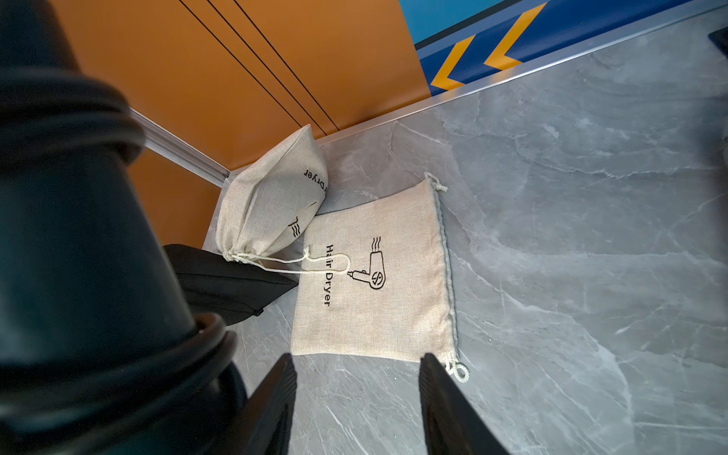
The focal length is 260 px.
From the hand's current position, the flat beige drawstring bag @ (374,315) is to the right.
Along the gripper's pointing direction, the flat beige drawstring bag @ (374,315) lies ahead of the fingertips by 0.190 m.
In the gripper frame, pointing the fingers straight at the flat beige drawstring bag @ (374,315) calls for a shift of 0.023 m to the right and 0.167 m down.
